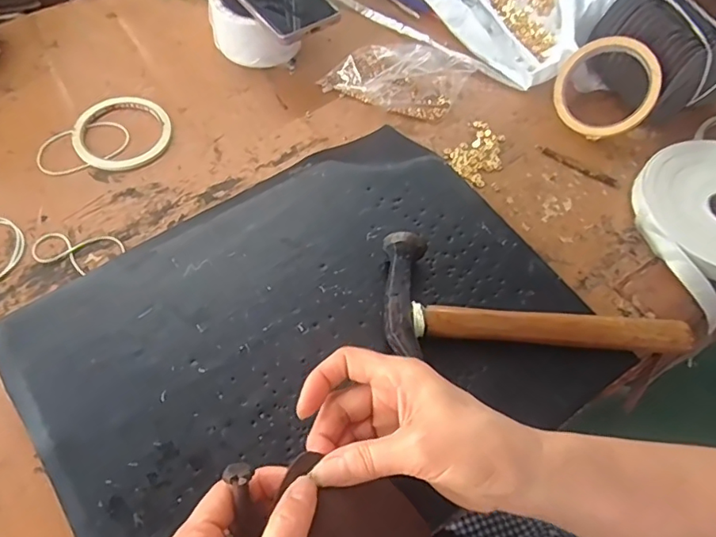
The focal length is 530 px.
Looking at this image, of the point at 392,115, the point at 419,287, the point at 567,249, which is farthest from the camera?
the point at 392,115

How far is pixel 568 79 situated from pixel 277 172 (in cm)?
33.1

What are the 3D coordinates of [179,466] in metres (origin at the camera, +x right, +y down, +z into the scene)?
(-0.124, 0.138, 0.360)

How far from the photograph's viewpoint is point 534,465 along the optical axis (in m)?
0.30

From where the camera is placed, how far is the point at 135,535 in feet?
1.11

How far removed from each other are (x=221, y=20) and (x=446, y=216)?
321 mm

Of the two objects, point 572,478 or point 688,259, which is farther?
point 688,259

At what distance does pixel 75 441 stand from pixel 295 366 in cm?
16.3

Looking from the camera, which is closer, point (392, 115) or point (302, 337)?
point (302, 337)

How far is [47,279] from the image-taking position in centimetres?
43.8

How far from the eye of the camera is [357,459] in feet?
0.96

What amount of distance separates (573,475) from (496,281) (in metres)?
0.18

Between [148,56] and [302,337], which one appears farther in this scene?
[148,56]

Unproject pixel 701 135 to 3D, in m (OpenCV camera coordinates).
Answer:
(0.353, -0.137, 0.572)

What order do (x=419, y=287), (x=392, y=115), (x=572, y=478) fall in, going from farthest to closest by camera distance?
(x=392, y=115) > (x=419, y=287) > (x=572, y=478)

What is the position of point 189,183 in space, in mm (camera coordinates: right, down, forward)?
(-162, -82, 501)

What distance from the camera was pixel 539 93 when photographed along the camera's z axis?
1.935 ft

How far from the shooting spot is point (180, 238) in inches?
17.76

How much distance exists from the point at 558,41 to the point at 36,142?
0.57 meters

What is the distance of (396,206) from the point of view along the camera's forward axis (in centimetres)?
48.2

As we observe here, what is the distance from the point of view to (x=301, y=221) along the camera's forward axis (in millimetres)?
468

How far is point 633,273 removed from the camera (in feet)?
1.62

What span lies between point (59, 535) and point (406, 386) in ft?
0.85
